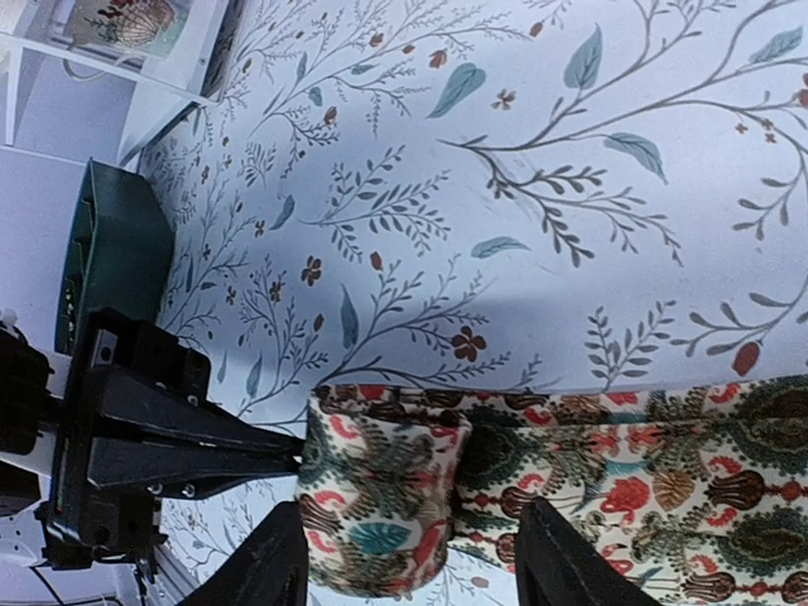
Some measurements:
The off-center distance of the fabric at (683, 485) from the gripper centerline is 8 centimetres right.
